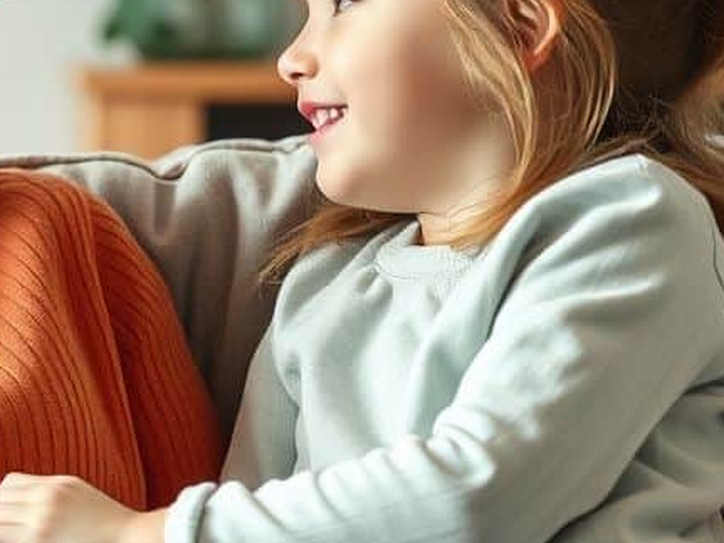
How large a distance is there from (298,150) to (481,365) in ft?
1.40

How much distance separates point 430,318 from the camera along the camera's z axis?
142 cm

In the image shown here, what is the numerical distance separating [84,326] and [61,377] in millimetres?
83

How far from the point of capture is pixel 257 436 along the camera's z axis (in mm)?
1473

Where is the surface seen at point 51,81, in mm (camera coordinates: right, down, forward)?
(-535, -327, 3720)

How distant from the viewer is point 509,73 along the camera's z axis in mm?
1429

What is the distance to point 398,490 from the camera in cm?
124

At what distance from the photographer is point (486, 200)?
146cm

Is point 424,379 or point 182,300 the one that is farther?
point 182,300

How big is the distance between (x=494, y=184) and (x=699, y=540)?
0.27m

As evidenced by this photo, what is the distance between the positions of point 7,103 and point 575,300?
99.5 inches

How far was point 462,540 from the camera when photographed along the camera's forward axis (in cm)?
124

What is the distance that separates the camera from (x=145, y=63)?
11.4 ft

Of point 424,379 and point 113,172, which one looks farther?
point 113,172

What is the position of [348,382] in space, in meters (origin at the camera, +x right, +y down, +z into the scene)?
(-0.01, 0.07, 1.43)

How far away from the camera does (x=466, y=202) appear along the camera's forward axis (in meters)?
1.47

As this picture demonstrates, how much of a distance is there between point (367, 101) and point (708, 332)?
11.0 inches

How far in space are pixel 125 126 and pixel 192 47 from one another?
8.0 inches

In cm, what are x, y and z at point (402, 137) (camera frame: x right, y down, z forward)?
(3, -9, 146)

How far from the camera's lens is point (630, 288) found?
4.28 ft
